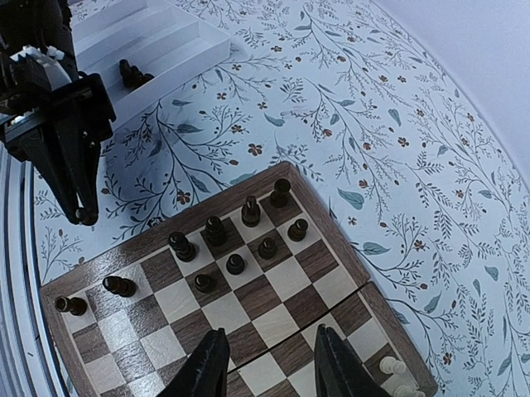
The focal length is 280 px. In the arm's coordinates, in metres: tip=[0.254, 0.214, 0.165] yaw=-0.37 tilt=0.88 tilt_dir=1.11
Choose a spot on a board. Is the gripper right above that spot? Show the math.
Board: at (127, 346)
Where the gripper would land: (252, 329)
Gap right in the image: about -0.106 m
Gap up in the image: about -0.022 m
Image right, in the arm's axes = (cos(yaw), sin(yaw)) = (cos(-0.37), sin(-0.37)) = (0.932, -0.362)
Image up, in the arm's axes = (-sin(yaw), cos(yaw)) = (0.362, 0.932)
Move = gap right * image right + gap up * image up = -0.106 * (0.932, -0.362) + (-0.022) * (0.362, 0.932) = (-0.107, 0.018) m
New position = tip + move = (0.254, 0.214) + (-0.107, 0.018) = (0.147, 0.232) m
Distance to move = sqrt((-0.107)^2 + 0.018^2) = 0.109 m
Lined up (within 0.02 m)? 0.109 >= 0.02, so no
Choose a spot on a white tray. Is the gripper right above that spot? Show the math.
White tray: at (171, 45)
Where the gripper would land: (252, 329)
Gap right in the image: about -0.123 m
Gap up in the image: about 0.374 m
Image right, in the arm's axes = (cos(yaw), sin(yaw)) = (cos(-0.37), sin(-0.37)) = (0.932, -0.362)
Image up, in the arm's axes = (-sin(yaw), cos(yaw)) = (0.362, 0.932)
Move = gap right * image right + gap up * image up = -0.123 * (0.932, -0.362) + 0.374 * (0.362, 0.932) = (0.021, 0.393) m
New position = tip + move = (0.254, 0.214) + (0.021, 0.393) = (0.275, 0.607) m
Distance to move = sqrt(0.021^2 + 0.393^2) = 0.394 m
Lined up (within 0.02 m)? 0.394 >= 0.02, so no
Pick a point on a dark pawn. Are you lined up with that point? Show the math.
Dark pawn: at (74, 306)
Where the gripper would land: (252, 329)
Gap right in the image: about -0.153 m
Gap up in the image: about 0.006 m
Image right, in the arm's axes = (cos(yaw), sin(yaw)) = (cos(-0.37), sin(-0.37)) = (0.932, -0.362)
Image up, in the arm's axes = (-sin(yaw), cos(yaw)) = (0.362, 0.932)
Move = gap right * image right + gap up * image up = -0.153 * (0.932, -0.362) + 0.006 * (0.362, 0.932) = (-0.140, 0.061) m
New position = tip + move = (0.254, 0.214) + (-0.140, 0.061) = (0.114, 0.275) m
Distance to move = sqrt((-0.140)^2 + 0.061^2) = 0.153 m
Lined up (within 0.02 m)? 0.153 >= 0.02, so no
